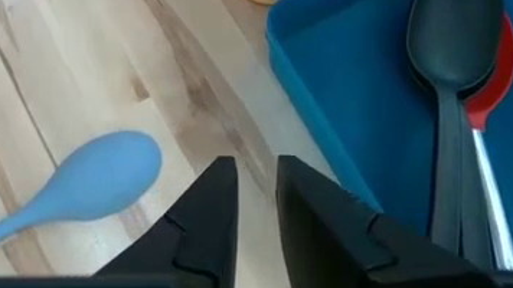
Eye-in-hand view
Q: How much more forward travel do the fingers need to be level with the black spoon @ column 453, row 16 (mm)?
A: About 243mm.
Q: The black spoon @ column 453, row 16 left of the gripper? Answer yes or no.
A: No
